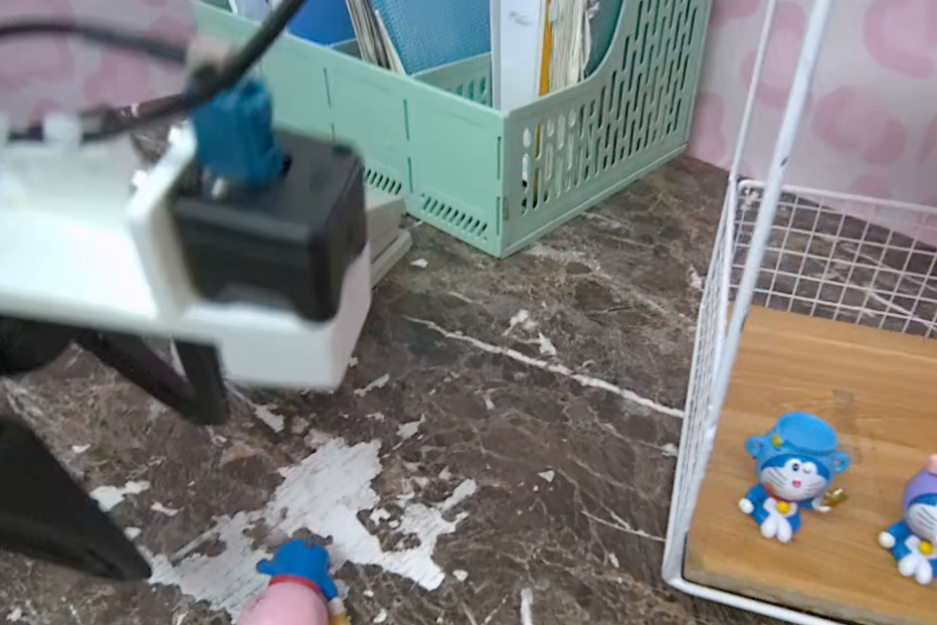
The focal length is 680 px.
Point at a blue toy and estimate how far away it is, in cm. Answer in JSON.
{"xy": [798, 452], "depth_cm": 25.2}
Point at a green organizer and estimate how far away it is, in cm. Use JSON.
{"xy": [497, 175], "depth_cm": 41.3}
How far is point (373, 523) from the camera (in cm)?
28.3
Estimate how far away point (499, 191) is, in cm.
42.0
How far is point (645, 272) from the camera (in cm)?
44.8
